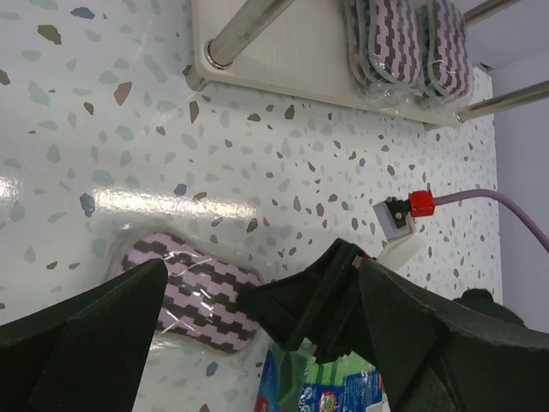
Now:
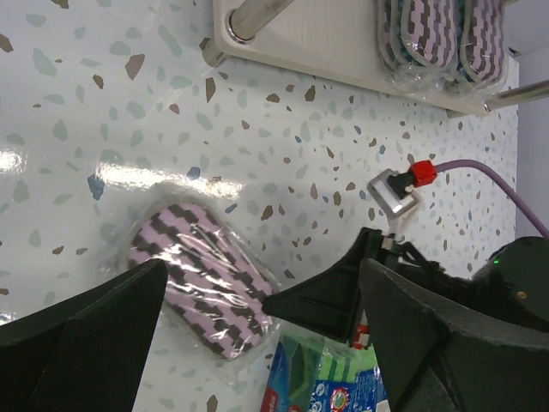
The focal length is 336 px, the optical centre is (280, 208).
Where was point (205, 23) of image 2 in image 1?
[187, 52]
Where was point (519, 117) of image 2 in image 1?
[495, 127]
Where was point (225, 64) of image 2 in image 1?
[207, 88]
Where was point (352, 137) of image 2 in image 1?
[333, 152]
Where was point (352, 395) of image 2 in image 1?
[340, 398]
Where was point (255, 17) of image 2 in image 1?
[230, 46]
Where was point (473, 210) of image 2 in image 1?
[456, 217]
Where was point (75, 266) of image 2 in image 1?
[68, 280]
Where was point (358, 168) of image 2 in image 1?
[340, 180]
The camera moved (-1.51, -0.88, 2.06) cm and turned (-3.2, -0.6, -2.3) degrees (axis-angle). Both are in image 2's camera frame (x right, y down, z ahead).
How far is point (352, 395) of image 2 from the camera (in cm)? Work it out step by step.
Same point in image 1: (340, 398)
Lens distortion: small
With the camera's turn undone = (340, 398) rotated by (3.2, 0.6, 2.3) degrees = (335, 377)
Parallax in y = 377 - 395 = -18 px
Pixels from centre = 377 - 208 = 169 px
Depth = (focal length * move down - pixels from centre * move ahead) / parallax = (336 * (-0.88) - 169 * 2.06) / (-18) = (-295.68 - 348.14) / (-18) = -643.82 / (-18) = 35.8 cm
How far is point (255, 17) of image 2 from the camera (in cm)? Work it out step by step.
Same point in image 1: (230, 46)
Lens distortion: small
With the camera's turn undone = (230, 46) rotated by (3.2, 0.6, 2.3) degrees = (239, 21)
Parallax in x = 239 - 255 = -16 px
Pixels from centre = 239 - 280 = -41 px
Depth = (focal length * move right - pixels from centre * move ahead) / parallax = (336 * (-1.51) - (-41) * 2.06) / (-16) = (-507.36 - (-84.46)) / (-16) = -422.9 / (-16) = 26.4 cm
